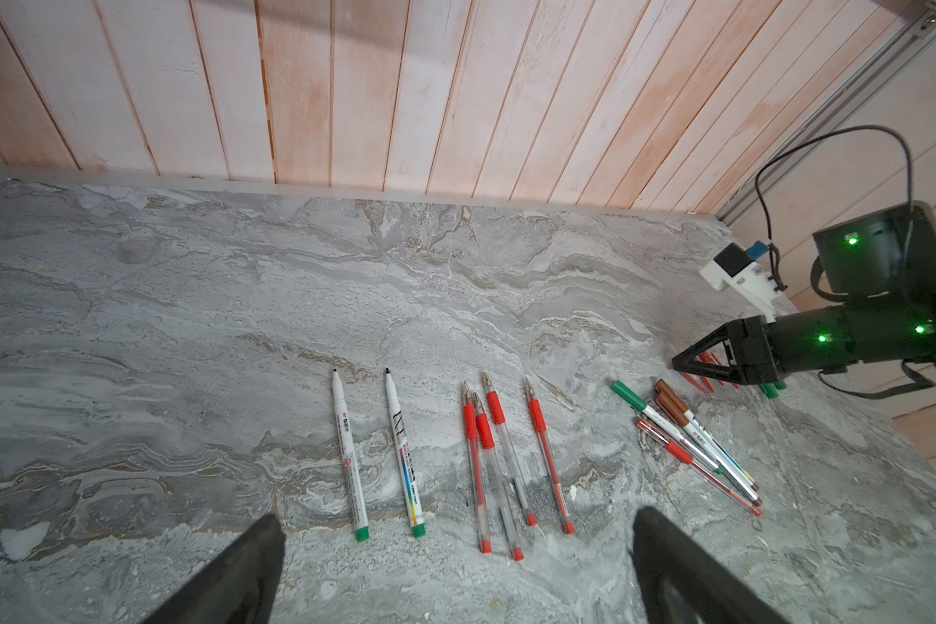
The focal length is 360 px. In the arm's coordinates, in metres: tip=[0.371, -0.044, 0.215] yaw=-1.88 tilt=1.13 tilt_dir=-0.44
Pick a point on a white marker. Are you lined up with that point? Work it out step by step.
White marker: at (413, 502)
Spot straight below the gripper: (376, 586)
Gap right in the image: about 0.021 m
Gap up in the image: about 0.050 m
Image right, in the arm's axes = (cos(yaw), sin(yaw)) = (cos(-1.88), sin(-1.88)) = (-0.304, -0.953)
Image up, in the arm's axes = (-sin(yaw), cos(yaw)) = (0.953, -0.304)
Move = gap right * image right + gap up * image up = 0.021 * (-0.304, -0.953) + 0.050 * (0.953, -0.304) = (0.041, -0.035) m
Goal = tip + move = (0.371, -0.044) + (0.041, -0.035) = (0.412, -0.079) m
Length of the move = sqrt(0.041^2 + (-0.035)^2) = 0.054 m
Lined up (within 0.02 m)? 0.054 >= 0.02, so no
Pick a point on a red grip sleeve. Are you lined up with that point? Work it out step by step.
Red grip sleeve: at (532, 405)
Spot straight below the gripper: (376, 586)
Gap right in the image: about 0.138 m
Gap up in the image: about 0.142 m
Image right, in the arm's axes = (cos(yaw), sin(yaw)) = (cos(-1.88), sin(-1.88)) = (-0.304, -0.953)
Image up, in the arm's axes = (-sin(yaw), cos(yaw)) = (0.953, -0.304)
Move = gap right * image right + gap up * image up = 0.138 * (-0.304, -0.953) + 0.142 * (0.953, -0.304) = (0.093, -0.175) m
Goal = tip + move = (0.371, -0.044) + (0.093, -0.175) = (0.464, -0.219) m
Length of the move = sqrt(0.093^2 + (-0.175)^2) = 0.198 m
Lined up (within 0.02 m)? 0.198 >= 0.02, so no
